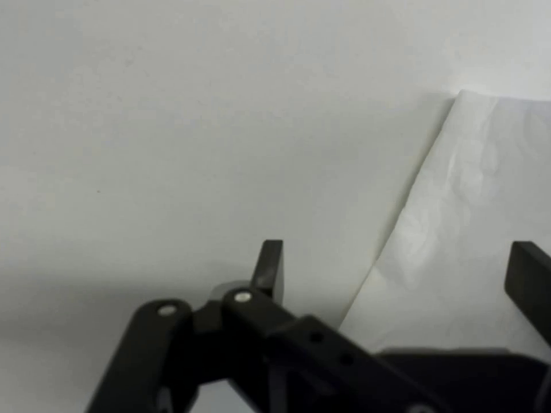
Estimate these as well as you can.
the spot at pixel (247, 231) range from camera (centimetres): 22.7
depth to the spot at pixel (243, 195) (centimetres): 22.0
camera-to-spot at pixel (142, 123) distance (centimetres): 20.0
